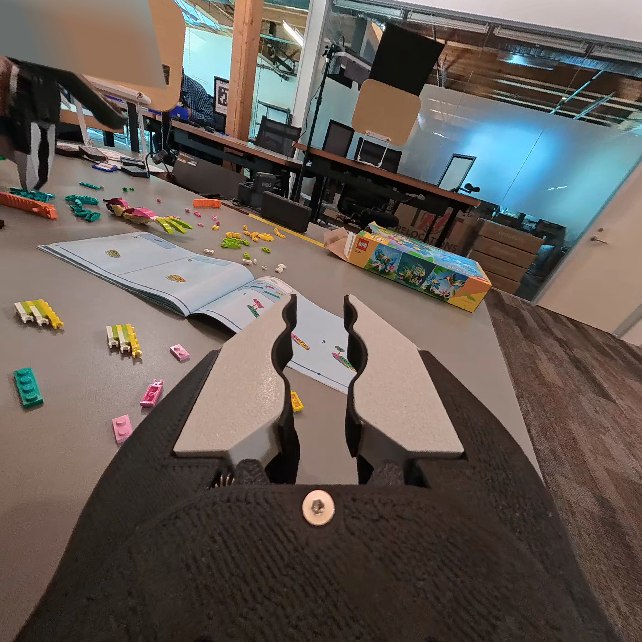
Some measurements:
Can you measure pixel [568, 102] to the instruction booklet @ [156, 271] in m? approximately 4.35 m
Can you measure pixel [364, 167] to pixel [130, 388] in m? approximately 1.78 m
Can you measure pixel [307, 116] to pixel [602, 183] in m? approximately 3.57 m
